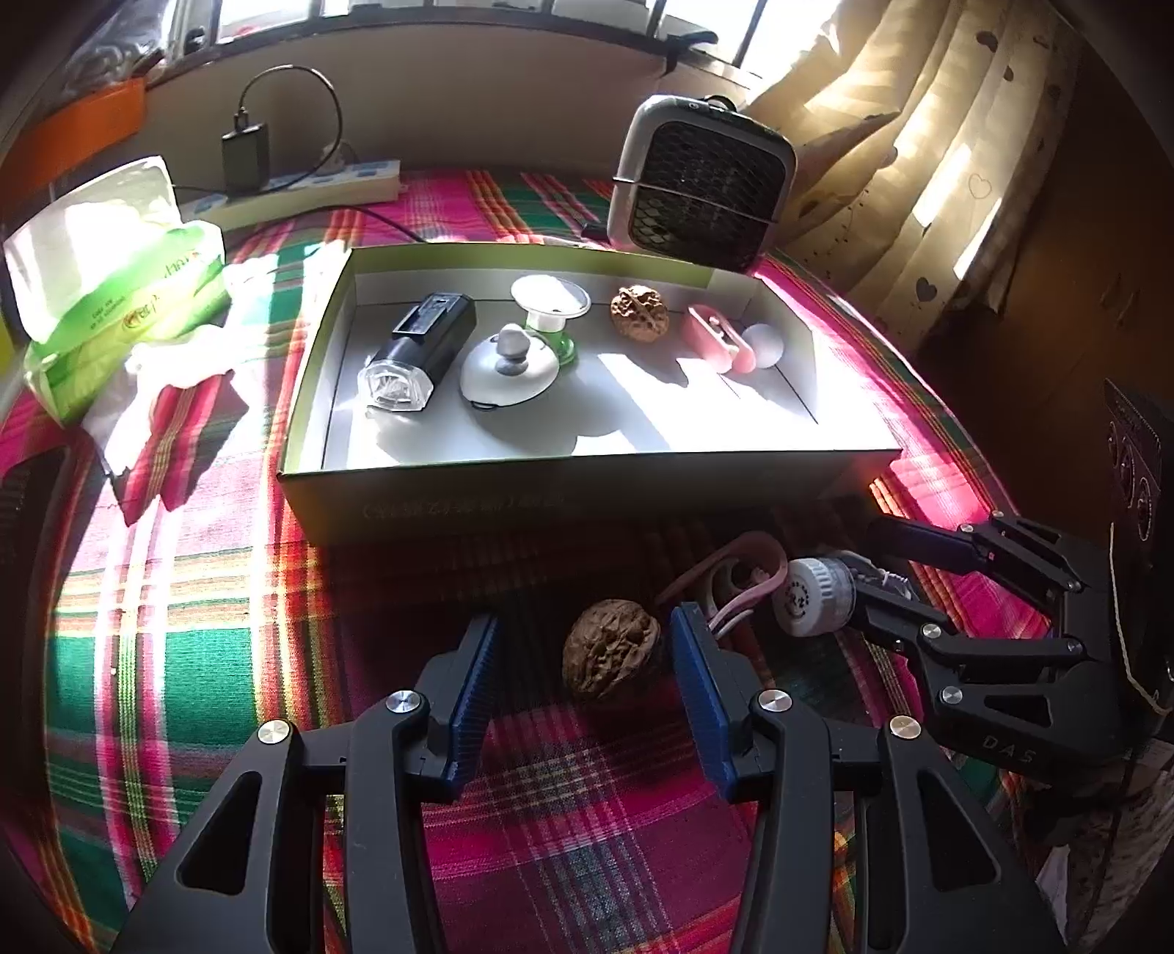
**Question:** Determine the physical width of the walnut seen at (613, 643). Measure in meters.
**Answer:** 0.024 m

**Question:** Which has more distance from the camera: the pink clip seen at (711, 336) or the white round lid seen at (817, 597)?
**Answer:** the pink clip

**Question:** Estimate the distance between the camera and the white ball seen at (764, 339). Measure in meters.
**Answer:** 0.224 m

